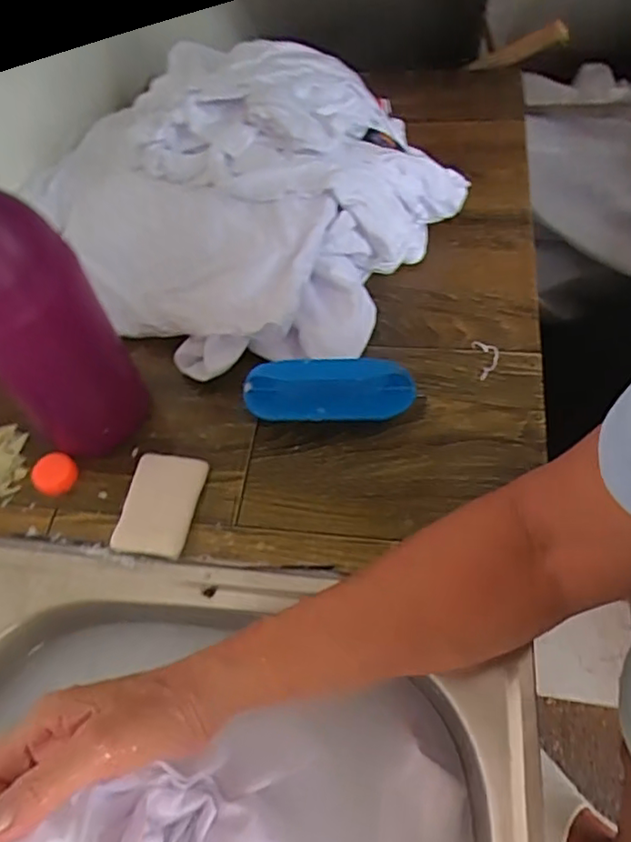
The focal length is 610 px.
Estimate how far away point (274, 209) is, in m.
0.484
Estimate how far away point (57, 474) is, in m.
0.459
